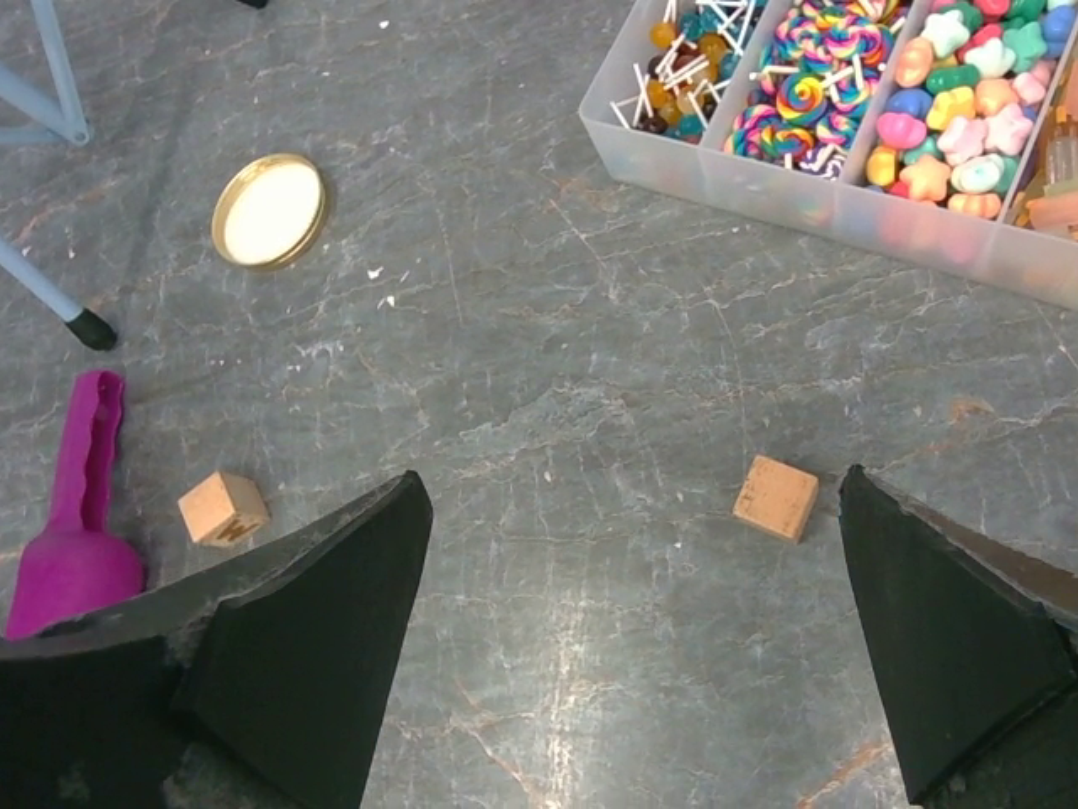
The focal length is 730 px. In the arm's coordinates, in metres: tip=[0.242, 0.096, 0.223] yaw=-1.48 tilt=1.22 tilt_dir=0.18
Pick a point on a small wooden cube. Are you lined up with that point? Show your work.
Small wooden cube: at (779, 487)
Where the gripper would land, going straight down: (751, 578)
Error right in the image ~ 0.017 m
Error up in the image ~ 0.038 m
Image right, in the arm's axes = (cos(yaw), sin(yaw)) = (cos(-1.48), sin(-1.48)) = (0.091, -0.996)
Image up, in the arm's axes = (-sin(yaw), cos(yaw)) = (0.996, 0.091)
Move = error right * image right + error up * image up = 0.017 * (0.091, -0.996) + 0.038 * (0.996, 0.091) = (0.039, -0.013) m
Goal = tip + move = (0.242, 0.096) + (0.039, -0.013) = (0.281, 0.083) m
Distance to move = sqrt(0.039**2 + (-0.013)**2) = 0.041 m
Lined up (within 0.02 m)? 0.041 >= 0.02, so no
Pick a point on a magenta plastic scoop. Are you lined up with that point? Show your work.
Magenta plastic scoop: at (80, 568)
Where the gripper would land, going straight down: (751, 578)
Error right in the image ~ -0.361 m
Error up in the image ~ 0.010 m
Image right, in the arm's axes = (cos(yaw), sin(yaw)) = (cos(-1.48), sin(-1.48)) = (0.091, -0.996)
Image up, in the arm's axes = (-sin(yaw), cos(yaw)) = (0.996, 0.091)
Move = error right * image right + error up * image up = -0.361 * (0.091, -0.996) + 0.010 * (0.996, 0.091) = (-0.023, 0.360) m
Goal = tip + move = (0.242, 0.096) + (-0.023, 0.360) = (0.219, 0.456) m
Distance to move = sqrt((-0.023)**2 + 0.360**2) = 0.361 m
Lined up (within 0.02 m)? 0.361 >= 0.02, so no
